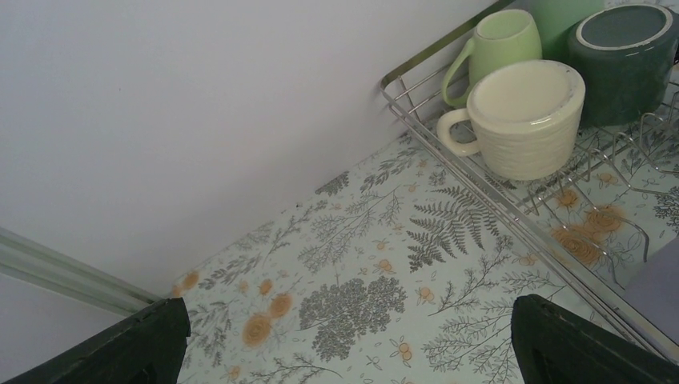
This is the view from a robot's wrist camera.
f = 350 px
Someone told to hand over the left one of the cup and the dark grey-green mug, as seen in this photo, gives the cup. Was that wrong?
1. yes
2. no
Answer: 2.
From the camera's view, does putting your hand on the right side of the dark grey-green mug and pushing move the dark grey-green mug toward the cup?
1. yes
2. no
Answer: 1.
